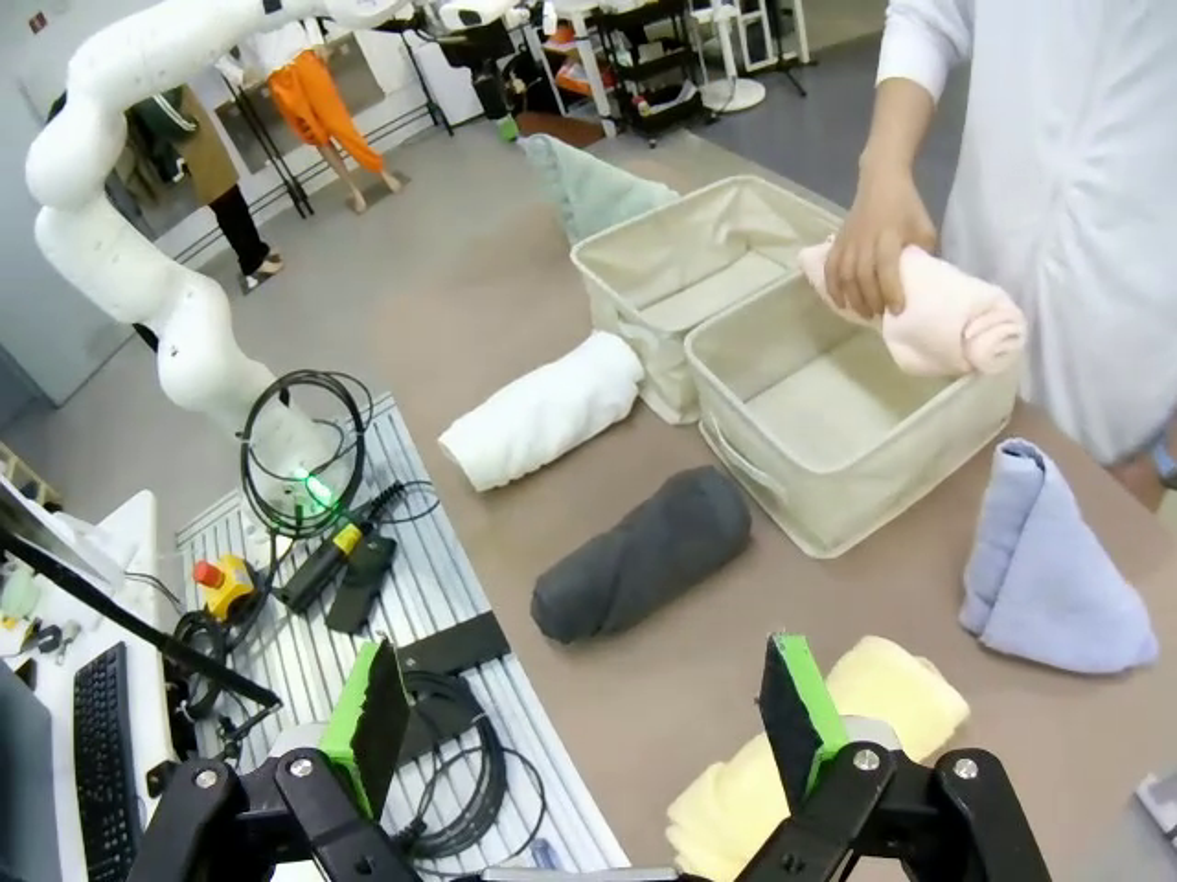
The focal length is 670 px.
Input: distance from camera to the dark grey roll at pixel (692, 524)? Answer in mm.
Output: Around 577 mm.
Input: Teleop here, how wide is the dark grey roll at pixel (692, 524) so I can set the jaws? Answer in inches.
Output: Around 3.2 in.
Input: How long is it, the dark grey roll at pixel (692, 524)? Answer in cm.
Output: Around 21.3 cm.
